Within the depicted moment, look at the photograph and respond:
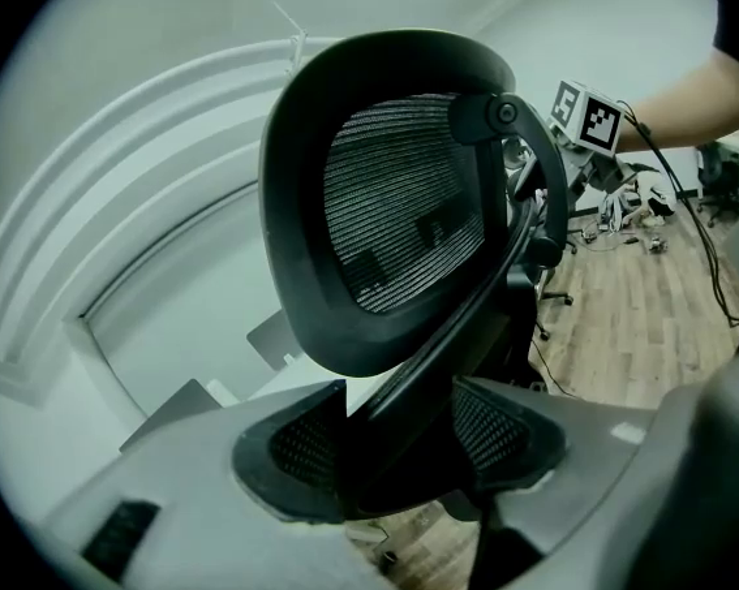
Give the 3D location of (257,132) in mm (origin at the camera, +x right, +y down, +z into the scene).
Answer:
(-680, -933, 873)

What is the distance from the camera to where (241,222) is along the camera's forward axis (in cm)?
108.2

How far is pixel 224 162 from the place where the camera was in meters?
0.866

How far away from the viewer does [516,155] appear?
0.686 meters

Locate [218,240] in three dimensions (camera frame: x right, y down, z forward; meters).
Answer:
(-0.915, -0.317, 1.024)

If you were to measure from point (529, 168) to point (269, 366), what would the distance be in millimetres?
1276

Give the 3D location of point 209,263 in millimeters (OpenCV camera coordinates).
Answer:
(-950, -174, 1002)

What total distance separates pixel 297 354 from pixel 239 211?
0.938 metres

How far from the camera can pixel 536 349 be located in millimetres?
946

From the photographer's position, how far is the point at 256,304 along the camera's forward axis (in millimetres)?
1127

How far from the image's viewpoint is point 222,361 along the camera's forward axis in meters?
1.020

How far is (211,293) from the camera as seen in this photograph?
101.1cm

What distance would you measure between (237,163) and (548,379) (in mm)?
2116

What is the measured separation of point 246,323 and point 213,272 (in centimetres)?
36.1

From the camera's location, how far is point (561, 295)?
104.7 cm

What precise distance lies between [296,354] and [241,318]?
1.457 ft

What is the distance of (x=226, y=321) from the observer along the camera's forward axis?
3.429ft

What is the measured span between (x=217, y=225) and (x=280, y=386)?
3.260ft
